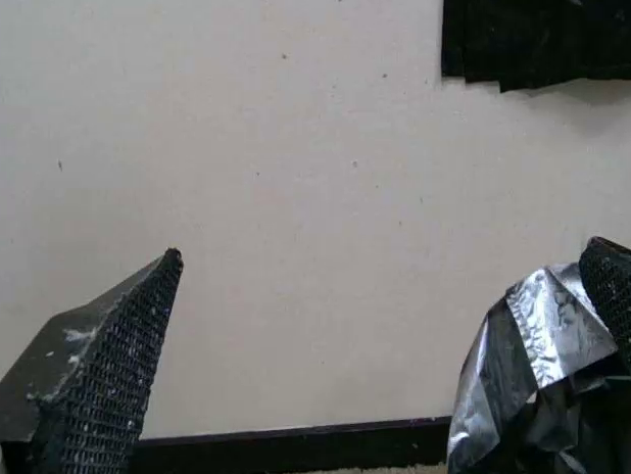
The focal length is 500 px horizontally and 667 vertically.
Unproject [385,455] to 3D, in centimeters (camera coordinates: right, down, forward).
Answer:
(9.6, 22.4, 68.6)

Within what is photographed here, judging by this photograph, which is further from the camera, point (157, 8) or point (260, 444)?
point (260, 444)

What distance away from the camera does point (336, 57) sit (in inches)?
20.83

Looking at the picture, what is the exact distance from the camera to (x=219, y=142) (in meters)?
0.563

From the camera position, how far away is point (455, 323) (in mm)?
630

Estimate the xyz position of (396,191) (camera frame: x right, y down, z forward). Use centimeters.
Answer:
(9.4, -3.9, 57.6)

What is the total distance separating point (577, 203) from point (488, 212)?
0.105m

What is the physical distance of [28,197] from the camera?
590 millimetres

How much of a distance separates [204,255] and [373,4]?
0.292 meters

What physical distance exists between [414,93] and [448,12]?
0.072 m

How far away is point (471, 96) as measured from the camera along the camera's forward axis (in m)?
0.537

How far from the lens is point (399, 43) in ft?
1.712

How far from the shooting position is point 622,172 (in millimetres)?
558

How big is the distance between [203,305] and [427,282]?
0.910ft

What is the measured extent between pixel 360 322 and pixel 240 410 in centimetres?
18.7

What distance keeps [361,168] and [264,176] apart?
0.111 meters

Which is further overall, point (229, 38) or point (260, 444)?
point (260, 444)

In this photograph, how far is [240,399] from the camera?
0.671 metres

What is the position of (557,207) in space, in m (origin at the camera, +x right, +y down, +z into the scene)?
(0.287, -0.026, 0.575)

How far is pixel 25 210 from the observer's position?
59.4 centimetres

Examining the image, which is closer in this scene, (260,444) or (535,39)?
(535,39)
